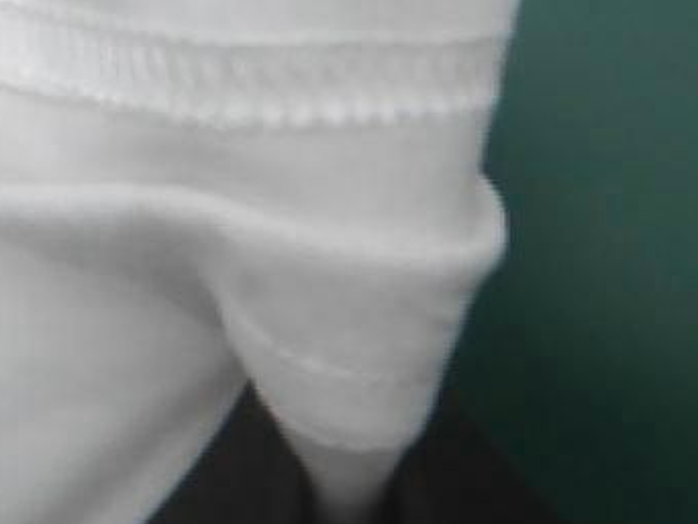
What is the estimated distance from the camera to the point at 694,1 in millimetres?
154

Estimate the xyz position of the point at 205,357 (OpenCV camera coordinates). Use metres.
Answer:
(-0.017, 0.011, 0.120)

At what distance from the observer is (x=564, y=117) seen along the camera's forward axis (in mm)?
157

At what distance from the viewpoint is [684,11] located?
154mm

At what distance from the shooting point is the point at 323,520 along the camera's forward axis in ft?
0.333

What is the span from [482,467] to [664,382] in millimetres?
77

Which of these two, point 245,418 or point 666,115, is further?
point 666,115

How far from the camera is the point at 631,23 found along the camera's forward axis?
0.155 m

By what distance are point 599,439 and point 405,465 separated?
0.077 m

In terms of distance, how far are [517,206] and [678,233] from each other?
24mm

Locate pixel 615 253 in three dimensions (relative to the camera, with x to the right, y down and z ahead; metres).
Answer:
(0.041, -0.001, 0.158)

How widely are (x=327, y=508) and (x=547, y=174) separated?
7.6 cm

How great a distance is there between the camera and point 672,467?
16.0 centimetres

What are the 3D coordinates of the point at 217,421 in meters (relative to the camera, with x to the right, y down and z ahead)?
(-0.016, 0.019, 0.122)

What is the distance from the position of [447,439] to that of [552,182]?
0.072 m

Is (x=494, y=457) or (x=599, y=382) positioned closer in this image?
(x=494, y=457)

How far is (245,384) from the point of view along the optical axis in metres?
0.120

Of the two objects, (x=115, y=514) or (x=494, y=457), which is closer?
(x=494, y=457)

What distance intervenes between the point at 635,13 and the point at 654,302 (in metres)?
0.045

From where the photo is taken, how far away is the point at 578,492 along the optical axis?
0.161 metres

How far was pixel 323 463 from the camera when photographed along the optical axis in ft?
0.325
